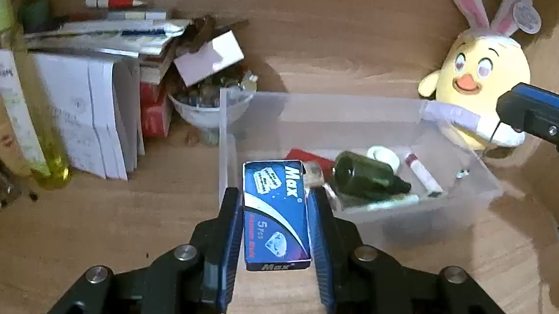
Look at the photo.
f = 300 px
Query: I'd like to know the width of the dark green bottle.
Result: Approximately 0.039 m.
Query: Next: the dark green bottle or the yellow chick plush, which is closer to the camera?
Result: The dark green bottle.
